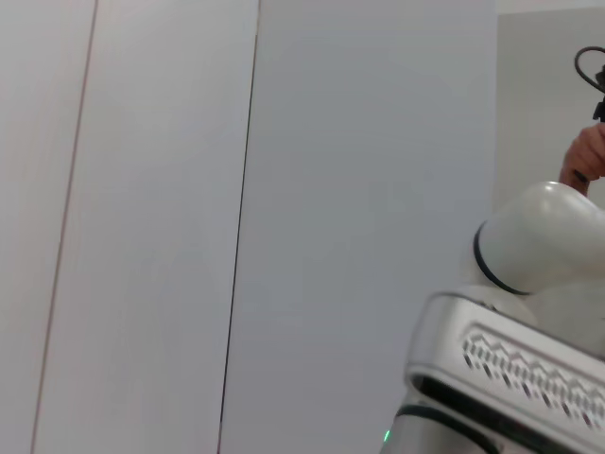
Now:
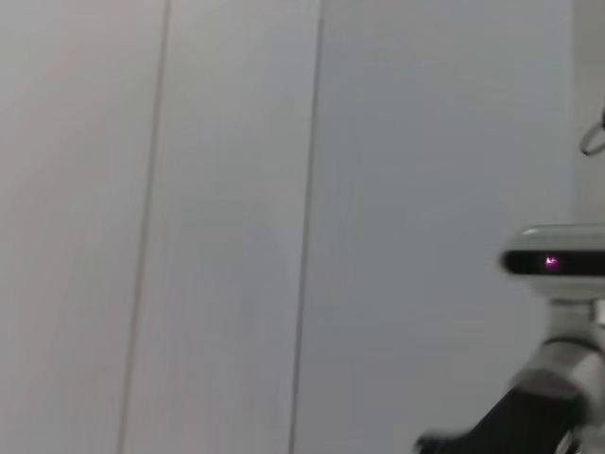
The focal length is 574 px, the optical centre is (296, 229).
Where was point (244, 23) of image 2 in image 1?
[164, 44]
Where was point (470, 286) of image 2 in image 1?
[390, 307]
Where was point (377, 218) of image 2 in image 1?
[301, 241]
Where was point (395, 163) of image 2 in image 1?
[318, 186]
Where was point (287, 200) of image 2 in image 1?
[210, 223]
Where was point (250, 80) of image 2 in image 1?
[170, 102]
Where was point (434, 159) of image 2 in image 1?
[355, 183]
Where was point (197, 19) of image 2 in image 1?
[113, 39]
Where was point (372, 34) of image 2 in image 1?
[296, 60]
